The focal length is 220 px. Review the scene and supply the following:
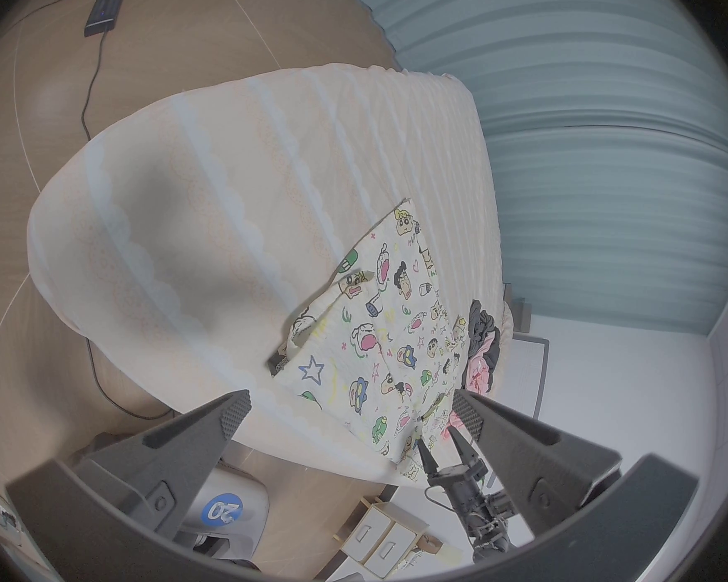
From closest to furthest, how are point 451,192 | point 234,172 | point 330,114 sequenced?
1. point 234,172
2. point 330,114
3. point 451,192

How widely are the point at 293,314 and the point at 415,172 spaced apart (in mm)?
323

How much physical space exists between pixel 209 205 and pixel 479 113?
1596 millimetres

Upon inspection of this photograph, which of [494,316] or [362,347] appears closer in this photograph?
[362,347]

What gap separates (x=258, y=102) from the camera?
0.450 feet

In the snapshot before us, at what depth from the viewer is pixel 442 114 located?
1.506ft

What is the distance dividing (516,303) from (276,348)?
240.3cm

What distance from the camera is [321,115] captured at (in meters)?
0.190

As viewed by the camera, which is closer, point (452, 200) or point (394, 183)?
point (394, 183)

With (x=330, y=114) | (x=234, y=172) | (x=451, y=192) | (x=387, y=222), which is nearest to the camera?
(x=234, y=172)

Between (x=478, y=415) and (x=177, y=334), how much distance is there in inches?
6.98

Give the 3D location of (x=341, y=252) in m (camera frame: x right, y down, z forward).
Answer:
(-0.025, -0.042, 0.232)

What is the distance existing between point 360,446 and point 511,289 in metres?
2.136

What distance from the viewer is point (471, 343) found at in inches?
30.27

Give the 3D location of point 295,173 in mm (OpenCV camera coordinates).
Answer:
(-62, -107, 176)

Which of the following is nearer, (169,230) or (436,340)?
(169,230)

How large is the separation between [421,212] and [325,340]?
29.2 centimetres

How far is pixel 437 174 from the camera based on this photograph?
424mm

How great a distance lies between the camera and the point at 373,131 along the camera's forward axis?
10.12 inches

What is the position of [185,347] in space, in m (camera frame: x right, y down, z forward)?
(-0.123, 0.039, 0.118)

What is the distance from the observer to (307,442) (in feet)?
0.695

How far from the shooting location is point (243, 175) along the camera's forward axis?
0.459 ft

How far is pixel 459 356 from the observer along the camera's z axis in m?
0.623
